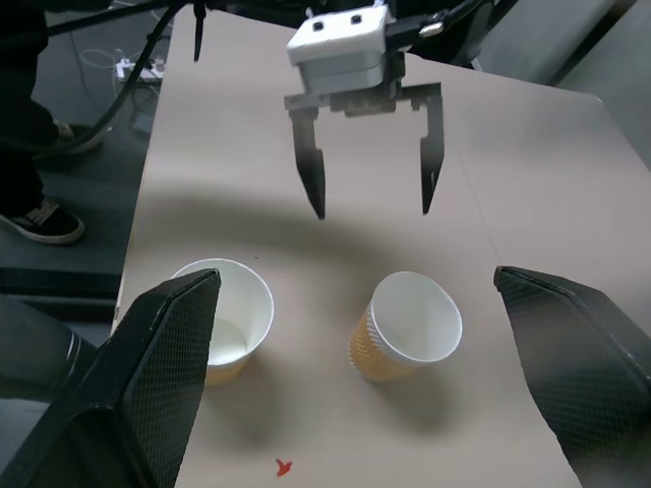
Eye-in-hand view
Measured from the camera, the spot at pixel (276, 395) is 31.6 centimeters away.
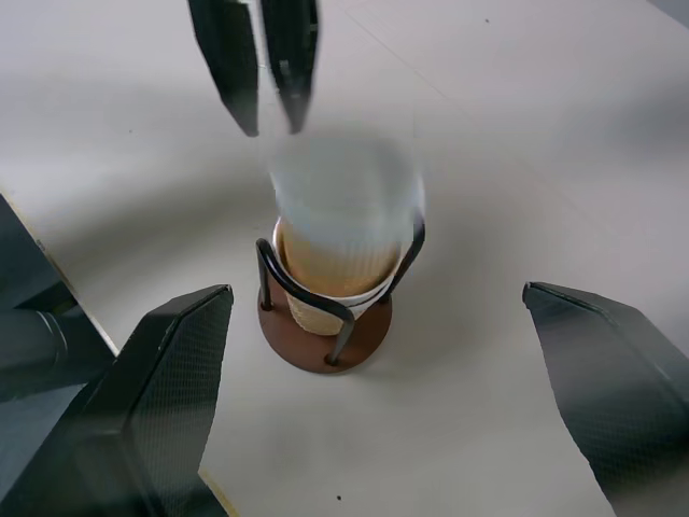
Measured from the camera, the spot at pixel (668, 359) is 6.5 centimeters away.
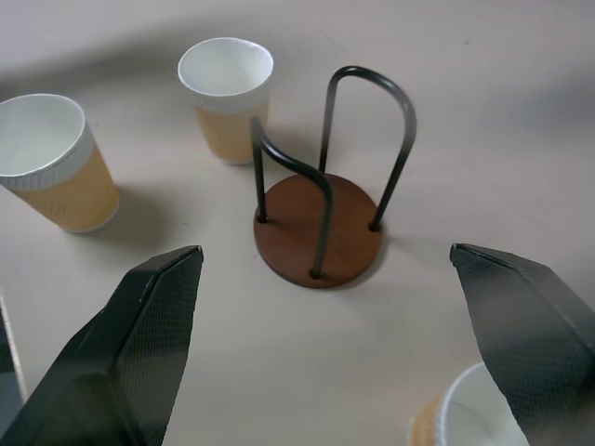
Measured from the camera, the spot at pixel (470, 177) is 34.0 centimeters away.
